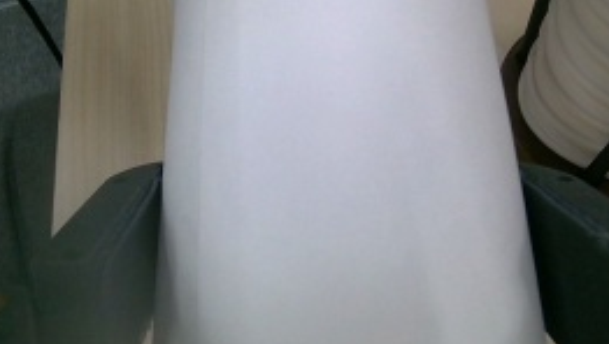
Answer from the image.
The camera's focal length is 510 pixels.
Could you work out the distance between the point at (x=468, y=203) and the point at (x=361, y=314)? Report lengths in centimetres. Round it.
2 centimetres
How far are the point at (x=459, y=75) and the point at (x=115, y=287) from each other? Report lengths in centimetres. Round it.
6 centimetres
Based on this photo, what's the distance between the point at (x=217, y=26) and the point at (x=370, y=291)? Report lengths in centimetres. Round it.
5 centimetres
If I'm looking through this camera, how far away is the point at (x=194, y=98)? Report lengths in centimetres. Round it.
8 centimetres
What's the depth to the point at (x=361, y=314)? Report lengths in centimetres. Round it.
6 centimetres
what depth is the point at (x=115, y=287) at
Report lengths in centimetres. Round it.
7 centimetres
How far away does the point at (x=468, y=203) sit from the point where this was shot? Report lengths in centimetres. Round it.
7 centimetres
